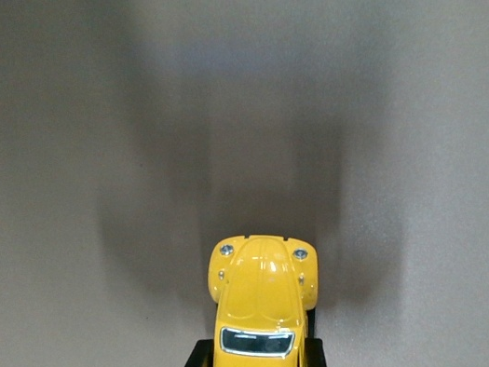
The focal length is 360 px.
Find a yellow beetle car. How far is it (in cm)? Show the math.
Position in the image: (264, 277)
Endpoints: (215, 340), (304, 340)
Apparent span = 304 − 215 = 89 px
True span ≈ 3.3 cm
Distance = focal length × true span ÷ apparent span = 360 × 3.3 ÷ 89 = 13.3 cm
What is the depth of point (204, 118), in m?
0.153
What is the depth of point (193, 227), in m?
0.163
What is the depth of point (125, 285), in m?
0.169
